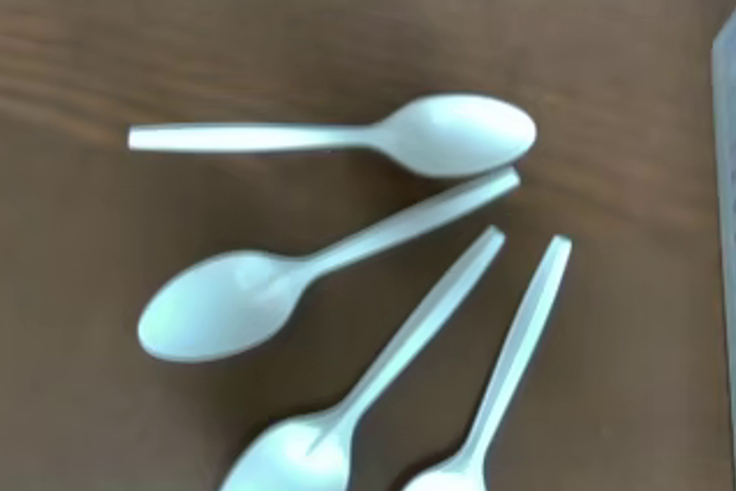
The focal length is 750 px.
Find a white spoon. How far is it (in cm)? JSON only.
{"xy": [452, 133], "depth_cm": 31.7}
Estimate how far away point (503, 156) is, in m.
0.313
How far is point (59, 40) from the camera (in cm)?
32.6
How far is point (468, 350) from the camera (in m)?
0.298
